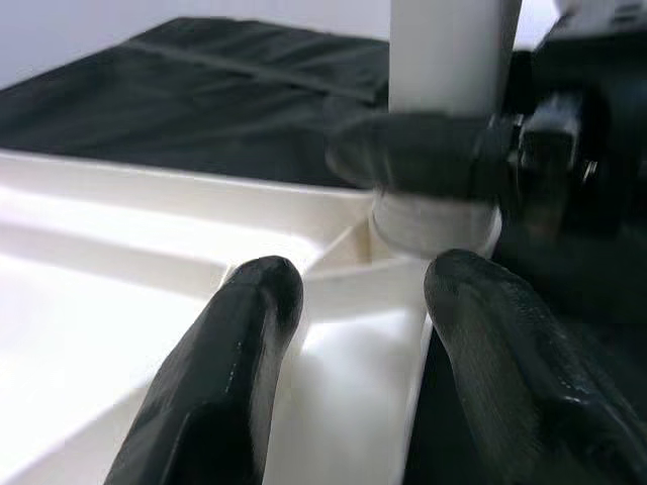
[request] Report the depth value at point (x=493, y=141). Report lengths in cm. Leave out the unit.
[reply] 10.1
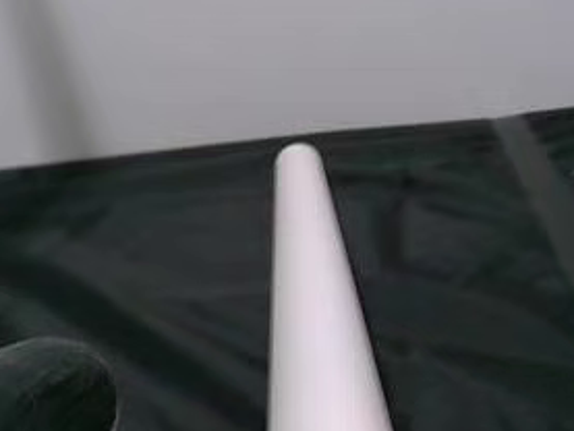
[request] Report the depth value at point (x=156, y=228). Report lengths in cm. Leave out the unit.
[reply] 48.2
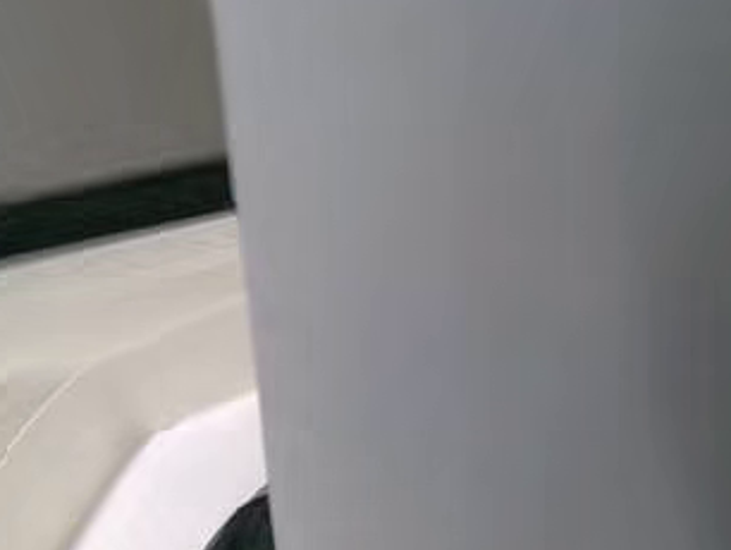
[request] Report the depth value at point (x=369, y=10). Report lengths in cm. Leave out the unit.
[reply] 4.8
